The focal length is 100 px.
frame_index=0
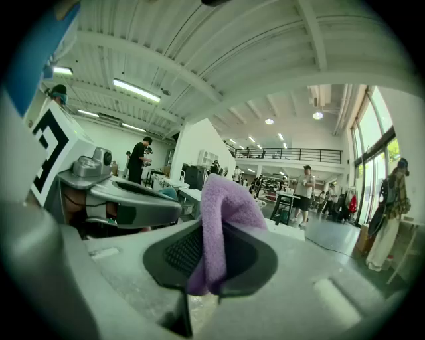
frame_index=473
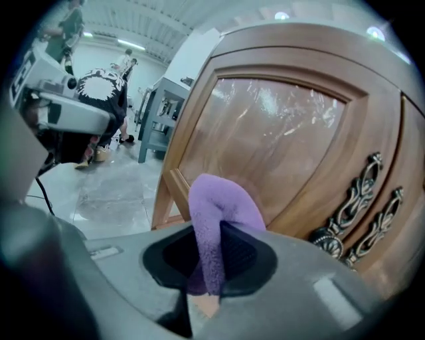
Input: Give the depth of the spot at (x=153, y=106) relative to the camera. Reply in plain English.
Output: Close to 0.64 metres.
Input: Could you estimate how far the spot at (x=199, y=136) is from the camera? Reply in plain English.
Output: 0.16 metres from the camera.
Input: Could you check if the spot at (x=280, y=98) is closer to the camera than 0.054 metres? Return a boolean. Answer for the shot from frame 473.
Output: False
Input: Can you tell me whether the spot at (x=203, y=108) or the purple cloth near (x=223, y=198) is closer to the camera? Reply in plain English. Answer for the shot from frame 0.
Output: The nearer one is the purple cloth near (x=223, y=198).
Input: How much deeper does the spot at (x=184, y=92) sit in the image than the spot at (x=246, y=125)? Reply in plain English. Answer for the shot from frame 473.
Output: My estimate is 0.60 metres.
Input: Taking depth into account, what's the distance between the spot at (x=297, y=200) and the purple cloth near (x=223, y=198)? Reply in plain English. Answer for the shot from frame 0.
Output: It comes to 3.24 metres.
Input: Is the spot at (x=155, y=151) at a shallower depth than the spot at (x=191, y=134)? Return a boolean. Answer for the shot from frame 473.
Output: False
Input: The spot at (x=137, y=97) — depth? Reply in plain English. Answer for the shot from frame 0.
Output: 2.18 metres from the camera.
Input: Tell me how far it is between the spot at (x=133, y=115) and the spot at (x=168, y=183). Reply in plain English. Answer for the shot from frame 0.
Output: roughly 3.76 metres
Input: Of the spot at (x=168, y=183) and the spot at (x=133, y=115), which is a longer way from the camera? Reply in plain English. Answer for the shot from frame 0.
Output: My answer is the spot at (x=133, y=115).
